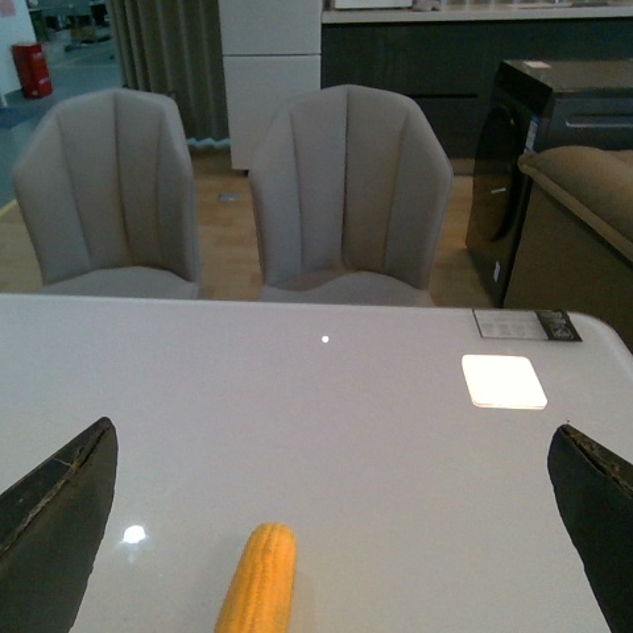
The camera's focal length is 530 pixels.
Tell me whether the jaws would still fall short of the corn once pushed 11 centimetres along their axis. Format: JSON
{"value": true}

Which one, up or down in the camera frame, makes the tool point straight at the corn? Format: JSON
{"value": "down"}

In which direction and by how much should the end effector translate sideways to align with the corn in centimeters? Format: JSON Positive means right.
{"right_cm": -3.0}

